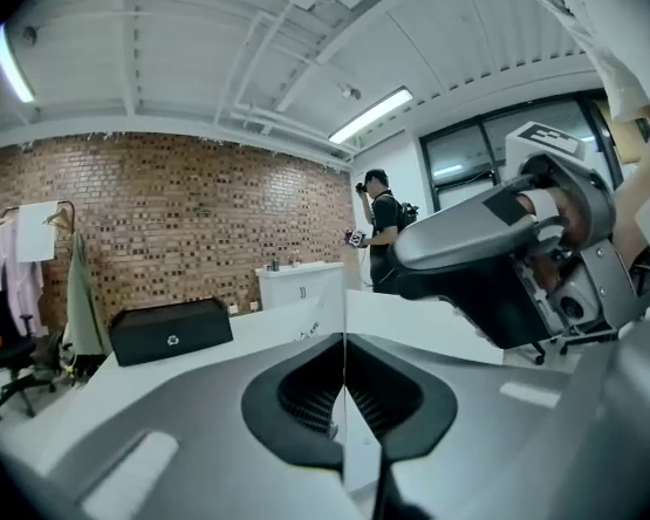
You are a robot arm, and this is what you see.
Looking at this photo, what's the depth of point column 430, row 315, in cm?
38.0 cm
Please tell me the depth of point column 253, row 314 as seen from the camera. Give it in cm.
51.9 cm
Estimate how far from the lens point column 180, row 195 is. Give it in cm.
158.2 cm
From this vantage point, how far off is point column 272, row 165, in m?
2.225 m
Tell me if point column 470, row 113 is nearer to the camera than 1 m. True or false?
False
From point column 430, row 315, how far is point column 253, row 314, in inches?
19.5 in
